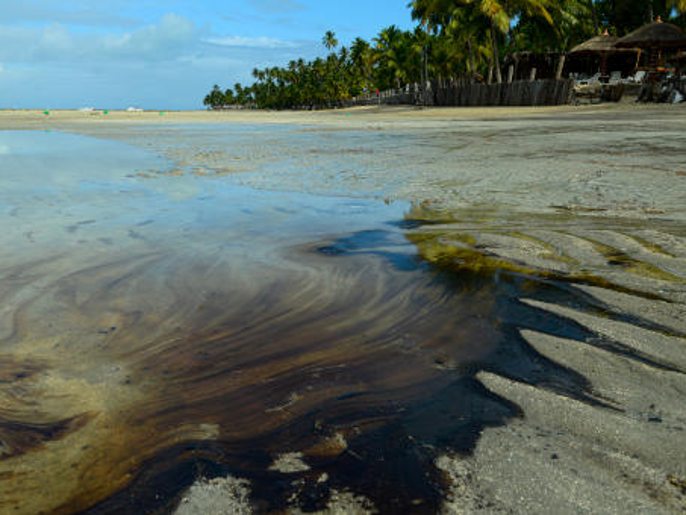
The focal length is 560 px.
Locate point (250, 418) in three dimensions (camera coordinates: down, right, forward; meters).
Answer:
(0.40, -0.23, 1.38)

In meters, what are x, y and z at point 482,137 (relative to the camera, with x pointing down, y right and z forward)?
(-2.03, 2.35, 9.52)

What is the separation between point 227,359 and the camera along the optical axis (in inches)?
68.5

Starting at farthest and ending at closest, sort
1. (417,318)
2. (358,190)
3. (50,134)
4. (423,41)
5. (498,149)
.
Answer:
1. (423,41)
2. (50,134)
3. (498,149)
4. (358,190)
5. (417,318)

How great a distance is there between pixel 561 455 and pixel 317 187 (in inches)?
170

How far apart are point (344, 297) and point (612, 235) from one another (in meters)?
1.59

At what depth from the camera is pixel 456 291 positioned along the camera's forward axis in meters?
2.28

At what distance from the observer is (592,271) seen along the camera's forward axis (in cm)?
240

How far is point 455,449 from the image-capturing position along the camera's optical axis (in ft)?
3.91

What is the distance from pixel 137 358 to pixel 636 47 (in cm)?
3090

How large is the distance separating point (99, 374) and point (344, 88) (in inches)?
3097

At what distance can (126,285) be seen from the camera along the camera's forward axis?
99.3 inches

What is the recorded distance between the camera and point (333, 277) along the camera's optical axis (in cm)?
257

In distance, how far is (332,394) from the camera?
4.85 feet

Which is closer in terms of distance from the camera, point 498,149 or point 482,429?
point 482,429

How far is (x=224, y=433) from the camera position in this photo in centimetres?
131

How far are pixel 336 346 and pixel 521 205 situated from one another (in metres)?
2.59

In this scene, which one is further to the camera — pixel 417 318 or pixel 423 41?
pixel 423 41

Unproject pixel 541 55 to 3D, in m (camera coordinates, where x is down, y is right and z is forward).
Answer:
(-12.29, 12.06, 34.34)

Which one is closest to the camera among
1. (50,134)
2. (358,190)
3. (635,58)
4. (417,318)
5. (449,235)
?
(417,318)

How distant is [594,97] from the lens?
2255cm

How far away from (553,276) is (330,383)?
4.20 ft

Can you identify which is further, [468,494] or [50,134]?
[50,134]
